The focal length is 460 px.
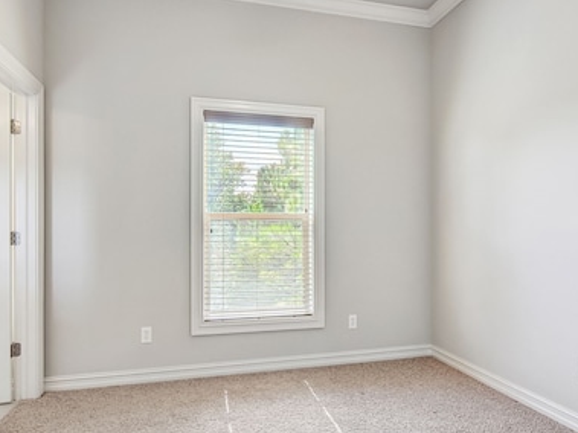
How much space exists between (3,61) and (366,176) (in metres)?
2.54

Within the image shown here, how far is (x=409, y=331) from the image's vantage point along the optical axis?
3917 mm

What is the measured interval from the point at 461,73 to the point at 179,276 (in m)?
2.68

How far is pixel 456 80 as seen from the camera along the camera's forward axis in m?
3.65

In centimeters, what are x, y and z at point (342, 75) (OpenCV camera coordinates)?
(45, -116, 385)

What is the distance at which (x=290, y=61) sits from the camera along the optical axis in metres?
3.75

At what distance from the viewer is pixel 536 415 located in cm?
264

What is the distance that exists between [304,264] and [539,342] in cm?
180

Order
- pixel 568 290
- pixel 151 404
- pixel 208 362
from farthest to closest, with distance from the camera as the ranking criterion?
pixel 208 362, pixel 151 404, pixel 568 290

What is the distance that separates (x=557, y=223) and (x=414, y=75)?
1.95 m

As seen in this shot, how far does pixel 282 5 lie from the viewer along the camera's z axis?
3.74 meters

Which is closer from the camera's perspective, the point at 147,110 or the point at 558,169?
the point at 558,169

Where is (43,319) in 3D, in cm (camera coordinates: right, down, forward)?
(-166, 71, 328)

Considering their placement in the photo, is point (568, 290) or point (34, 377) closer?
point (568, 290)

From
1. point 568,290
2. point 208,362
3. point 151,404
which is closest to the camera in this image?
point 568,290

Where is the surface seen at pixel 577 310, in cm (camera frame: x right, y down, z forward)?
(162, 52, 245)

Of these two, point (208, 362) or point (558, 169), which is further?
point (208, 362)

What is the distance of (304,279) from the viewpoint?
3.76 m

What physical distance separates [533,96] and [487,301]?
1423mm

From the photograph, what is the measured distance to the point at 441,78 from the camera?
3.87m

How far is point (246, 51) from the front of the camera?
3678 mm

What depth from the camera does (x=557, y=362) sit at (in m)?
2.57

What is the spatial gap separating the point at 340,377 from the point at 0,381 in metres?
2.27
